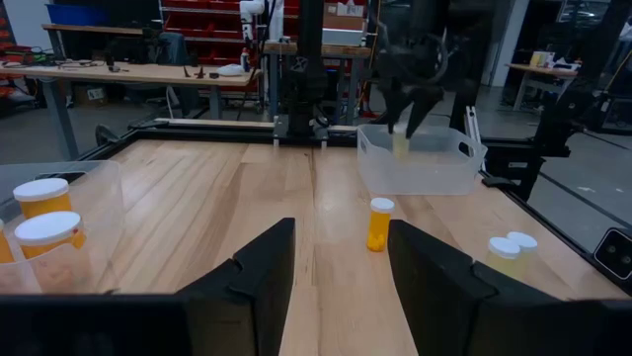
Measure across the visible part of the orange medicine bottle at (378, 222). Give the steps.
Real size ≈ 6.7 cm
Edges: (373, 250), (383, 197)
Size in the image = √((383 − 373)² + (250 − 197)²) = 54 px
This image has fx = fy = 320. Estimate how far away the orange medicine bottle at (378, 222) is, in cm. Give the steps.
Distance from the camera = focal length × real size ÷ size in the image = 320 × 6.7 ÷ 54 = 39.7 cm
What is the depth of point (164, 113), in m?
3.164
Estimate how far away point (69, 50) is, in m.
2.905
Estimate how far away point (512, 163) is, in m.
0.715
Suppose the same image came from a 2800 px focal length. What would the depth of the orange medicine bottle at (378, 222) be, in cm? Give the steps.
Distance from the camera = focal length × real size ÷ size in the image = 2800 × 6.7 ÷ 54 = 347.4 cm
